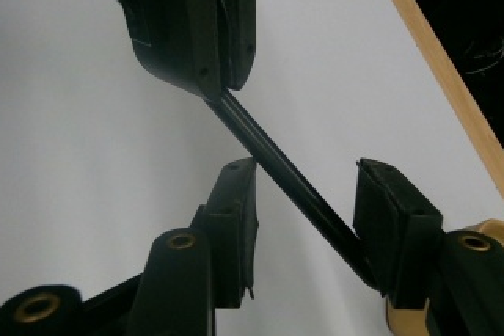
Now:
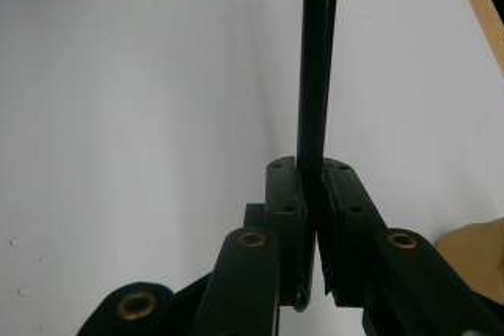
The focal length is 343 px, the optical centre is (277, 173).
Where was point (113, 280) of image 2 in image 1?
hidden
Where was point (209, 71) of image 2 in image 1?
[165, 119]
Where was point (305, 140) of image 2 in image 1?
moved
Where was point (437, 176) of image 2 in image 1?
hidden
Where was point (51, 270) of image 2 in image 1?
hidden
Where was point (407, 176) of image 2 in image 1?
hidden
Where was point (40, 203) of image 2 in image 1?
out of view
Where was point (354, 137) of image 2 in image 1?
[308, 169]
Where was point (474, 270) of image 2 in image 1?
hidden
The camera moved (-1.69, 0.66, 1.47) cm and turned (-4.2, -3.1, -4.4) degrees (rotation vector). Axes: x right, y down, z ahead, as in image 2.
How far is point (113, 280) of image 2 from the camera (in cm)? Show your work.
Same point in image 1: hidden, so can't triangulate
Depth ≈ 16.5 cm
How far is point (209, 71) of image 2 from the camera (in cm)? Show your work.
Same point in image 1: (165, 119)
Lens distortion: small
Without the rotation = (165, 119) rotated by (4.2, 3.1, 4.4) degrees = (189, 86)
Disparity in x = 189 - 209 = -20 px
Pixels from centre = 189 - 277 = -88 px
Depth = (focal length × move right - pixels from centre × move ahead) / disparity = (343 × (-1.69) - (-88) × 1.47) / (-20) = (-579.67 - (-129.36)) / (-20) = -450.31 / (-20) = 22.5 cm
